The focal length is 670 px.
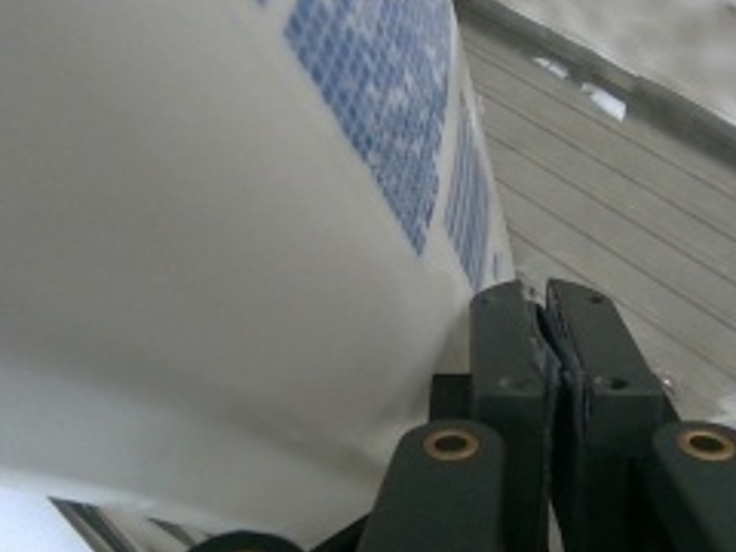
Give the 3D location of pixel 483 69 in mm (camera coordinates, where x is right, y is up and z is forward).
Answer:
(34, 61, 195)

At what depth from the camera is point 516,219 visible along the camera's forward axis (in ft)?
0.57

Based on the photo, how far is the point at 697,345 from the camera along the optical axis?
0.15m

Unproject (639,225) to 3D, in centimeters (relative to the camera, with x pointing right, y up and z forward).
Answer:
(6.9, 1.3, 16.2)

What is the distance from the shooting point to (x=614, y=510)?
75mm

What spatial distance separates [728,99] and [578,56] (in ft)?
0.15

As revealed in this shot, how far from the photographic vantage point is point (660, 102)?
174 millimetres

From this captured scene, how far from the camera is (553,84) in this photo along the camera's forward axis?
0.19 m

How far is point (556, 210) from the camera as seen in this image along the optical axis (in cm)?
17.0

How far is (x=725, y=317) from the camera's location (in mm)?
147

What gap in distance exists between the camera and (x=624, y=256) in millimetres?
160

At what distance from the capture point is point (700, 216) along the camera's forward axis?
15.8 cm

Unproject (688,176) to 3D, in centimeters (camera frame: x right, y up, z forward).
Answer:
(8.3, 2.6, 16.3)

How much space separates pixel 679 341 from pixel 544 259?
0.128 ft
